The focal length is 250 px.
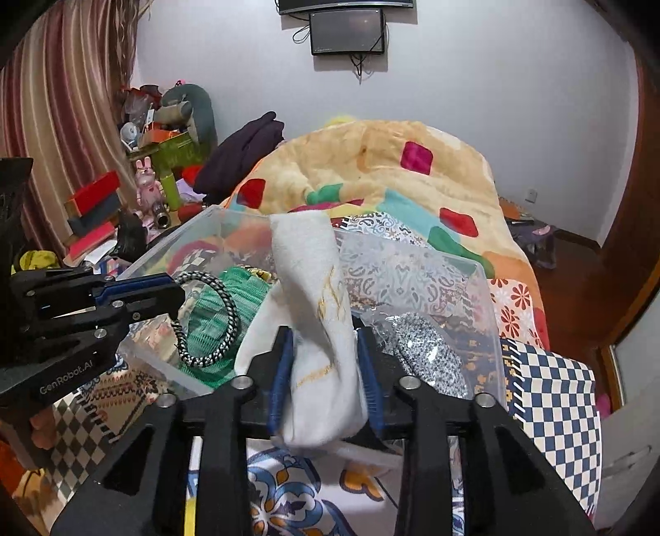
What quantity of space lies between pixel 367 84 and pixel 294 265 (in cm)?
148.5

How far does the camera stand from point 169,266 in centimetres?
19.3

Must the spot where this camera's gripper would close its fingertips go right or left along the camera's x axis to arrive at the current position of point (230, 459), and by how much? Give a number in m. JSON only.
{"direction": "left", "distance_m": 0.023}

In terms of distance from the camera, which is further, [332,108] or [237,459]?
[332,108]

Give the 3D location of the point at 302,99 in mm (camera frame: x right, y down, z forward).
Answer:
(-124, -1046, 1276)

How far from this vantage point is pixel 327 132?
68.7 cm

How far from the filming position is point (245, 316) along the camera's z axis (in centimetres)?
17.0

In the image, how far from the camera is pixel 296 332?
0.116 meters

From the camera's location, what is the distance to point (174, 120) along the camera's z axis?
128.5 centimetres

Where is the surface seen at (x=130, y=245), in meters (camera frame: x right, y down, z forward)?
(-0.557, -0.082, 0.581)

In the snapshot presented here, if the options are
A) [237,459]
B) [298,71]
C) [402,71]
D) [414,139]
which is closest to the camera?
[237,459]

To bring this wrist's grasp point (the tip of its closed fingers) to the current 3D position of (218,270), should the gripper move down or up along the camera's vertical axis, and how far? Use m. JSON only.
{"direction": "up", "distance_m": 0.040}

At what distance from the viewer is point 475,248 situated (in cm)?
40.3

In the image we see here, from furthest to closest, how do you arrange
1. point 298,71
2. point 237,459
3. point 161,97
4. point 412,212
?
1. point 161,97
2. point 298,71
3. point 412,212
4. point 237,459

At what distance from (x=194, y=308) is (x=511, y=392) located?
27.0cm

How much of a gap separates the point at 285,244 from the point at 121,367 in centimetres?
20.0

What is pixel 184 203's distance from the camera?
3.012 feet

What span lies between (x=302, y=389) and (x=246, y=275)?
0.437 ft

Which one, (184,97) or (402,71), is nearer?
(402,71)

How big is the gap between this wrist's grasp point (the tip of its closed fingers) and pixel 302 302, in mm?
32

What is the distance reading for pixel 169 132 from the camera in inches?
48.78

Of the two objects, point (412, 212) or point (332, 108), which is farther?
point (332, 108)

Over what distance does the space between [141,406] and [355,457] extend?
174 mm

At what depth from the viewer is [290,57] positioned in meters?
1.084

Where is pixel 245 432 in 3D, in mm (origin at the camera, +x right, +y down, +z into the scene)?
(-23, 46, 62)

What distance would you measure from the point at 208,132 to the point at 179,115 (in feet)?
0.853

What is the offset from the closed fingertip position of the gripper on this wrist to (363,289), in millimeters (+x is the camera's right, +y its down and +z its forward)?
(43, -20, 147)
